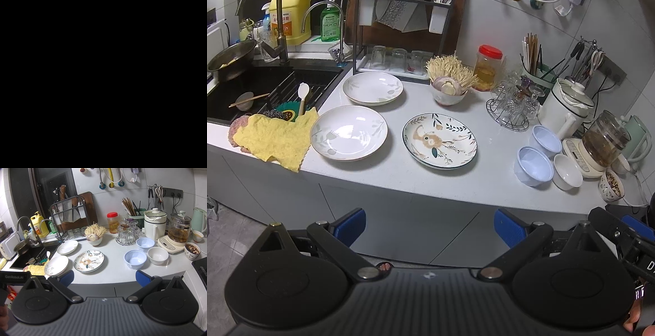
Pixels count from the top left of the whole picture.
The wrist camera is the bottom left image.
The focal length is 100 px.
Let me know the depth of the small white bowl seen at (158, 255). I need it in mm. approximately 492 mm
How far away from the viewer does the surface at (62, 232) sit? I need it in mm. approximately 842 mm
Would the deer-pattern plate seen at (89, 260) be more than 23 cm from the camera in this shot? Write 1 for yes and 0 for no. 1
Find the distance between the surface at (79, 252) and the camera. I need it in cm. approximately 67.4 cm
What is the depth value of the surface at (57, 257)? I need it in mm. approximately 612 mm
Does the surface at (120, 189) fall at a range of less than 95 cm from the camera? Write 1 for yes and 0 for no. 1
